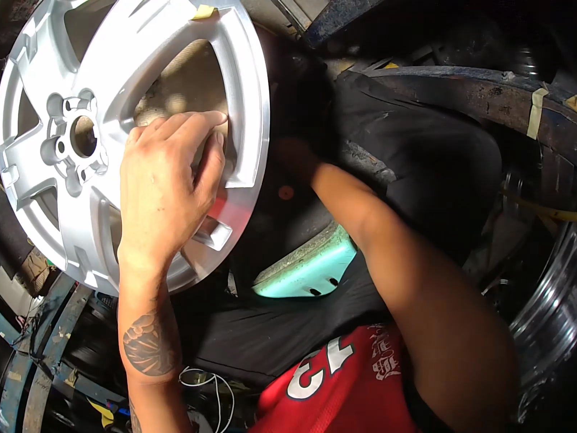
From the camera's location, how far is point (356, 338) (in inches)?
10.30

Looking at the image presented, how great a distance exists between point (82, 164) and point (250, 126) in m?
0.245

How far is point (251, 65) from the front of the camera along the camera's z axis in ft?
0.473

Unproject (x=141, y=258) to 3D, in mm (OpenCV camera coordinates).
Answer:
(-119, 36, 151)

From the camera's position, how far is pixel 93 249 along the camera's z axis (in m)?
0.216

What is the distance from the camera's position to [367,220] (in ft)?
0.922

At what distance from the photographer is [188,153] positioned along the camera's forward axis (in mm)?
149

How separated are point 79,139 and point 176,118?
20.5 cm

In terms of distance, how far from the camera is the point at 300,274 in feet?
1.363

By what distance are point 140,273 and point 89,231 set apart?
0.150 metres

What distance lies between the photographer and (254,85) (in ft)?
0.505

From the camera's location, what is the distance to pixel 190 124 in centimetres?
15.1

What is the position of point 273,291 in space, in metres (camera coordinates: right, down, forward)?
(-0.029, 0.152, 0.435)

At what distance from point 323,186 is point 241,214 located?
21.4 centimetres

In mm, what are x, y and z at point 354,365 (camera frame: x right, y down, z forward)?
(83, 175, 212)

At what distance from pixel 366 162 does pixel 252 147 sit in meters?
0.647

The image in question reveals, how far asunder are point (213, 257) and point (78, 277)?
0.274 meters

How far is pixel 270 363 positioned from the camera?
0.342 metres
